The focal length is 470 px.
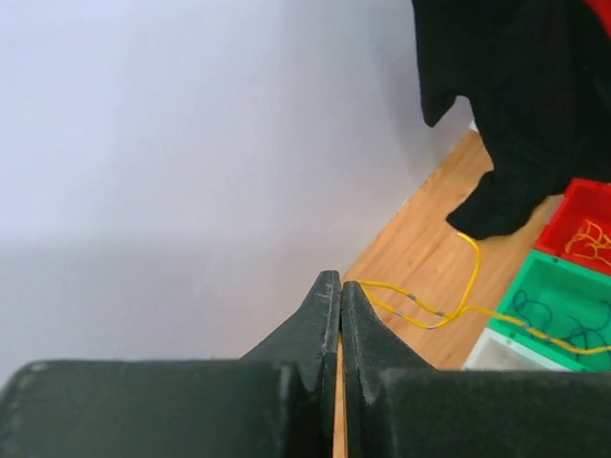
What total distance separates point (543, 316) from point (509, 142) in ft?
0.840

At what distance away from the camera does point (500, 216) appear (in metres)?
0.683

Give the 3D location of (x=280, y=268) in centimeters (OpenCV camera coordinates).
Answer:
(-4.0, 6.6, 78.7)

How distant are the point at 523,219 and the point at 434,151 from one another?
0.226 meters

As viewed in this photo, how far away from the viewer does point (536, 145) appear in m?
0.668

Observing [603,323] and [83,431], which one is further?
[603,323]

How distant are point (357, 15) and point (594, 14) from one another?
309mm

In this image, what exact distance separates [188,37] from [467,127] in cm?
53.9

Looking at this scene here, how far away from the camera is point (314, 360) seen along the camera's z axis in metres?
0.081

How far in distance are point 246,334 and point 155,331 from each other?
0.515ft

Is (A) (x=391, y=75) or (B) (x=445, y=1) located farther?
(A) (x=391, y=75)

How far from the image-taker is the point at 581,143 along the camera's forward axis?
2.217 ft

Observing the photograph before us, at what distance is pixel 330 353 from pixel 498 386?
0.182ft

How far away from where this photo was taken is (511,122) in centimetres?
65.3

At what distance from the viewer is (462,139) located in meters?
0.866

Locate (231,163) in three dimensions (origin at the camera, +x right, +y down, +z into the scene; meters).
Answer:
(-0.101, -0.091, 0.663)

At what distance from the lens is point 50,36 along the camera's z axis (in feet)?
1.642

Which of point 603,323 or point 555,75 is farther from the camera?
point 555,75

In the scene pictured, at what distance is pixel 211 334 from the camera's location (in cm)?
77.4

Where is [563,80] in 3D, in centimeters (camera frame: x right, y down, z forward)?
(35.7, -20.5, 61.7)

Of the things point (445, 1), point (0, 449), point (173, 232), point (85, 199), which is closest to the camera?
point (0, 449)

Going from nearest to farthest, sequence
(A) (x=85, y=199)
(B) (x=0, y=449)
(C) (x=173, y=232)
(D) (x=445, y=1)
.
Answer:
(B) (x=0, y=449) → (D) (x=445, y=1) → (A) (x=85, y=199) → (C) (x=173, y=232)

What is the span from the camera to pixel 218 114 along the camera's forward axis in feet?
2.051
